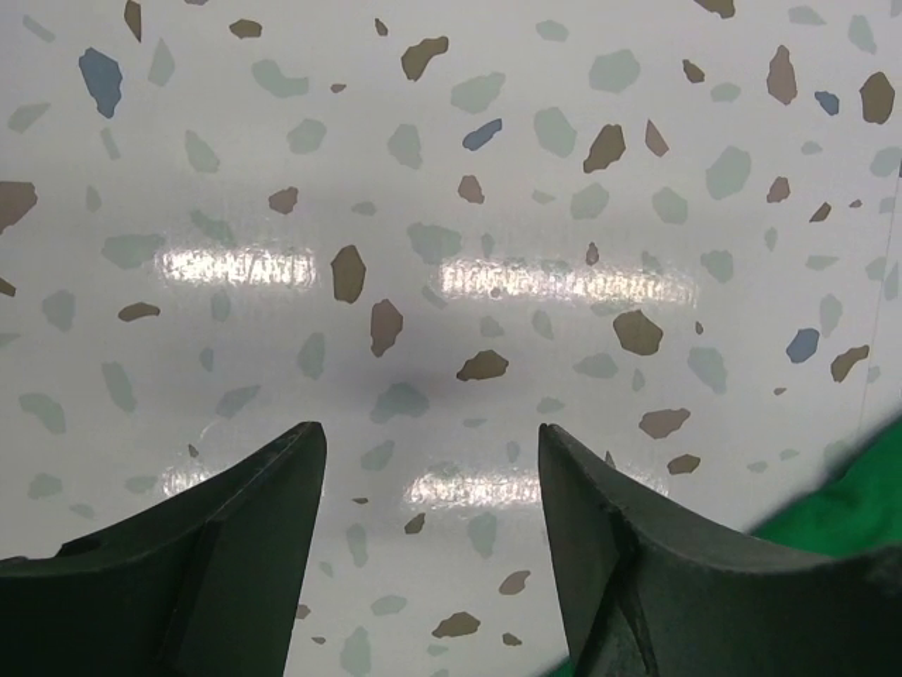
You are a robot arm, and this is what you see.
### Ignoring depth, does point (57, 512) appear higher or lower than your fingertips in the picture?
lower

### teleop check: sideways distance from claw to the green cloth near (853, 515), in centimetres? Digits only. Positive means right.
17.1

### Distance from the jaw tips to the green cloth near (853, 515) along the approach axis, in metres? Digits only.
0.015

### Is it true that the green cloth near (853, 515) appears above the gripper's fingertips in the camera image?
no

